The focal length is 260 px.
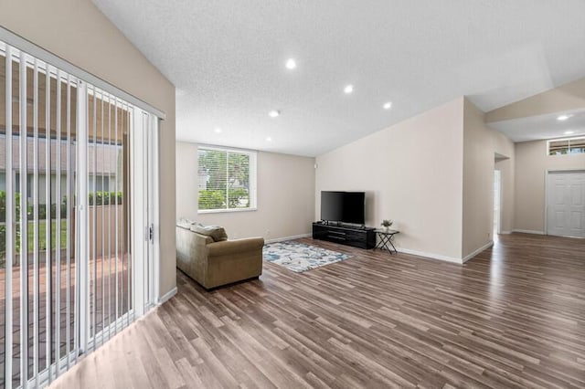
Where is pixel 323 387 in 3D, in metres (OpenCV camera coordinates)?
(0.21, 1.33, 1.80)

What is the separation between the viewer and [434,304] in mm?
3148

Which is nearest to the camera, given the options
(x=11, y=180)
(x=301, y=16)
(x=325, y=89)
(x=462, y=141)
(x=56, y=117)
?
(x=11, y=180)

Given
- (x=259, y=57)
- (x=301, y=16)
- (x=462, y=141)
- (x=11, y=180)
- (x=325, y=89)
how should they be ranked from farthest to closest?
1. (x=462, y=141)
2. (x=325, y=89)
3. (x=259, y=57)
4. (x=301, y=16)
5. (x=11, y=180)

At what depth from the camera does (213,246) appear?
3.53 metres

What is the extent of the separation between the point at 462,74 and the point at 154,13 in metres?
4.20

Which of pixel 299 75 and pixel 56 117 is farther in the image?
pixel 299 75

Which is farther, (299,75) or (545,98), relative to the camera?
(545,98)

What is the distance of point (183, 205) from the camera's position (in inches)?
216

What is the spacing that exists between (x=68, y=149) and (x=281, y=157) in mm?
5452

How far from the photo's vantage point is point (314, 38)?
9.42 ft

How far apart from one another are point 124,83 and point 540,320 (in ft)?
16.1

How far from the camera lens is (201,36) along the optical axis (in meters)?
2.63

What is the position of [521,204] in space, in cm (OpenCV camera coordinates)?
(739, 31, 840)

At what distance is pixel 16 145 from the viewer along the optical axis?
5.20ft

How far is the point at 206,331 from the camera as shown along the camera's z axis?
8.34ft

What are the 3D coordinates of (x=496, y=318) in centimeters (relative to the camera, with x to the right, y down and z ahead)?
(220, 134, 280)

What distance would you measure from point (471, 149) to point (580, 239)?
5270 millimetres

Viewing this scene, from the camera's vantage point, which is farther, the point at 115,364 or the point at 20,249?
the point at 115,364

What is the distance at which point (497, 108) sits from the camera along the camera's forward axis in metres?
5.62

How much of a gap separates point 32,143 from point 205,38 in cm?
180

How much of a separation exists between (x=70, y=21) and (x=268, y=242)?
5.61 m

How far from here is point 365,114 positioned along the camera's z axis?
17.1ft
